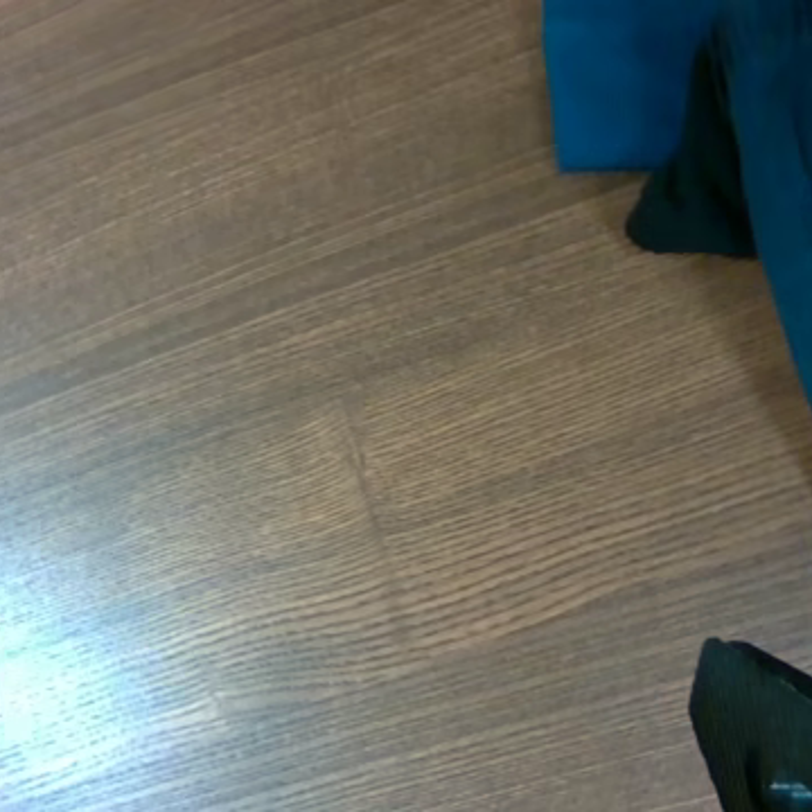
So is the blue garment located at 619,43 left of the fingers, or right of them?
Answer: right
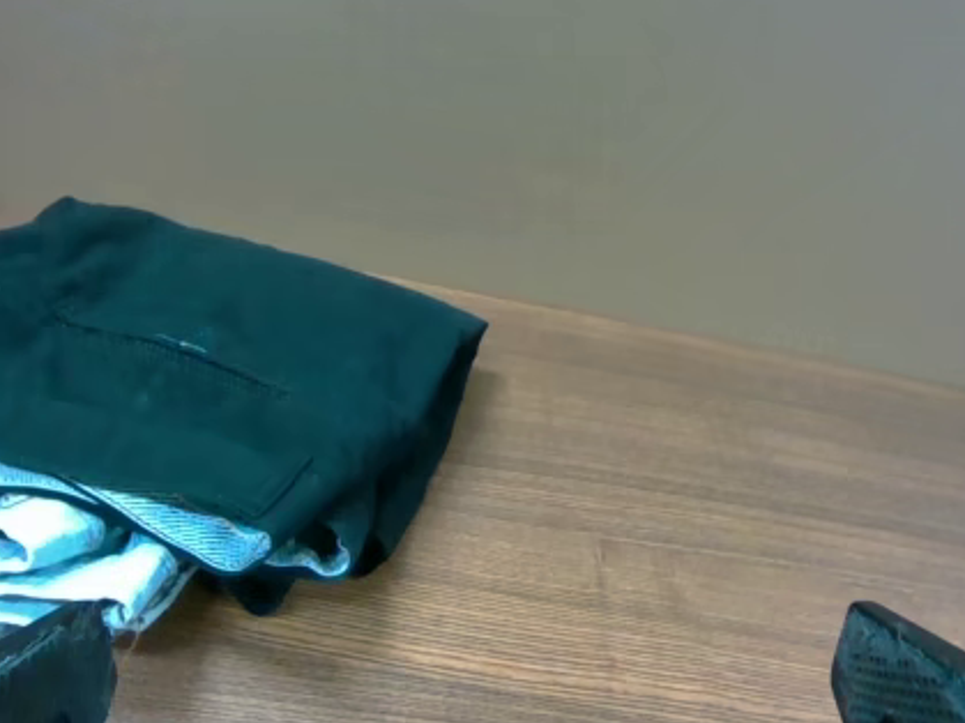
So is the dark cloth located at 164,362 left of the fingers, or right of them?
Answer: left
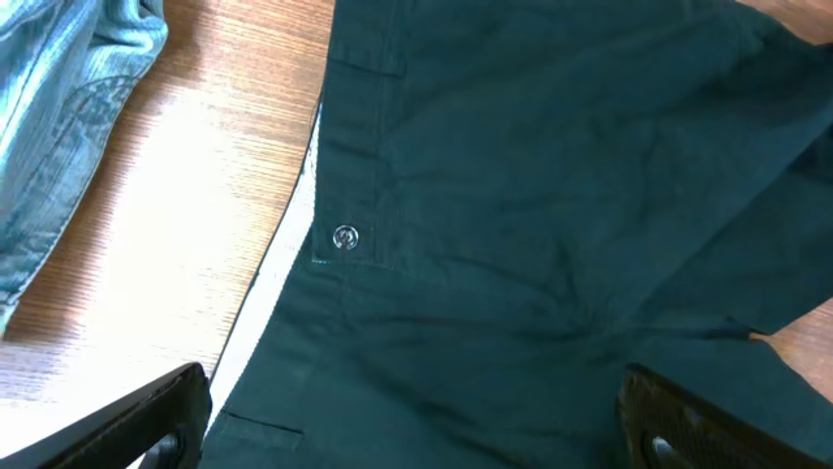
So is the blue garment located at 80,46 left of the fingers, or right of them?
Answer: left
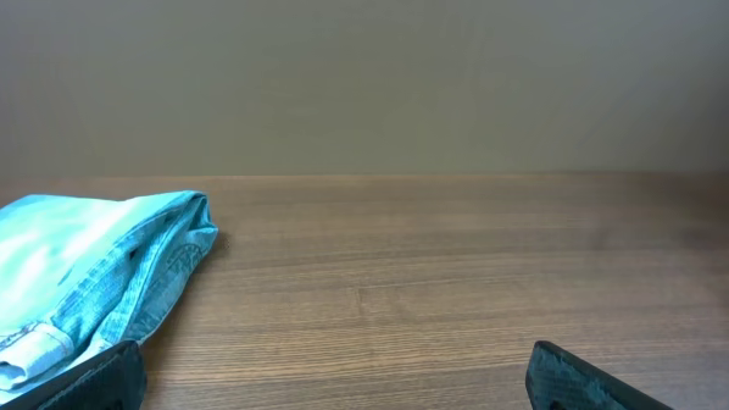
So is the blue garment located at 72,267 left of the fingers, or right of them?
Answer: left
